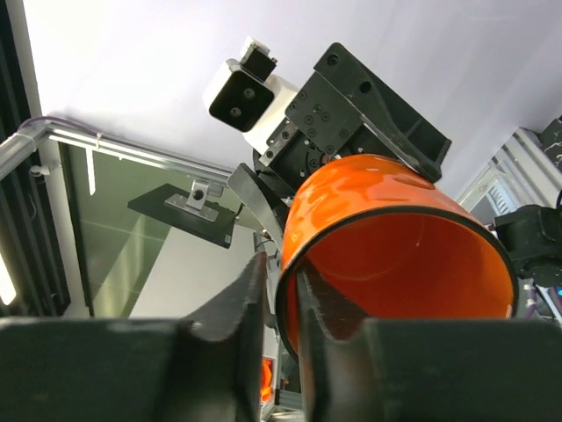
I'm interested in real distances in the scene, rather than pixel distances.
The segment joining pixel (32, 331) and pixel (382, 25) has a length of 64.1 centimeters.
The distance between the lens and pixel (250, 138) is 28.6 centimeters.
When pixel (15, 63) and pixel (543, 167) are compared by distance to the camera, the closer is pixel (543, 167).
